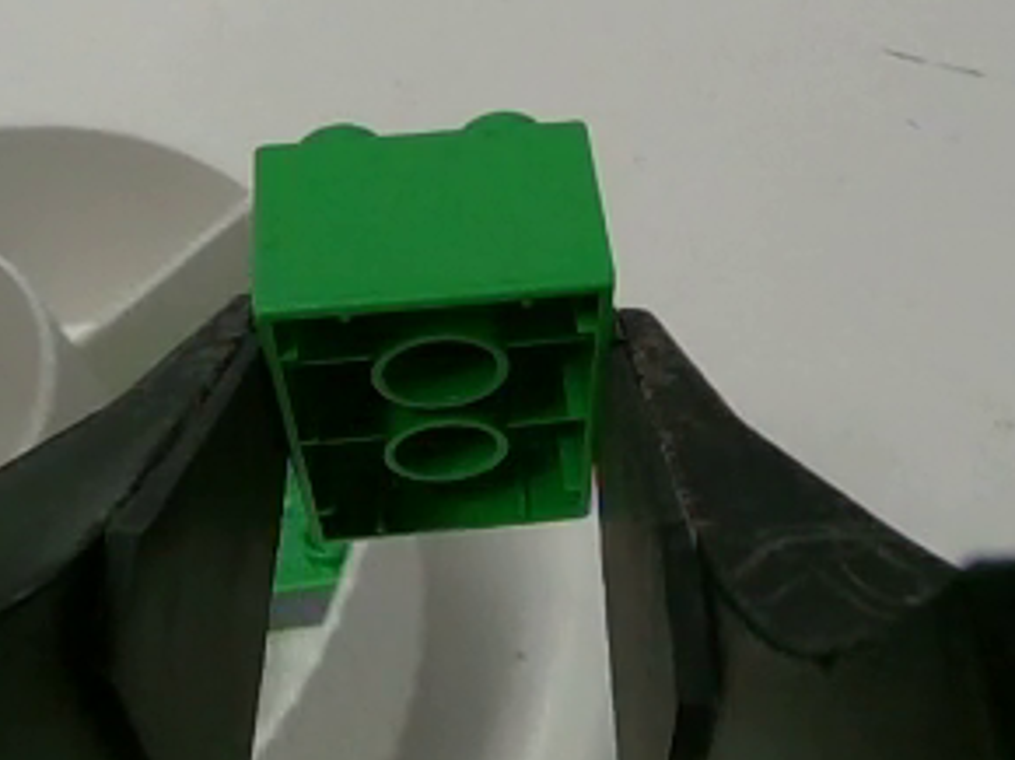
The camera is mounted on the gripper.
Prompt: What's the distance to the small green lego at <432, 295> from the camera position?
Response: 122 millimetres.

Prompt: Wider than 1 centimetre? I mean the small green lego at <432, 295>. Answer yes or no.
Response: Yes.

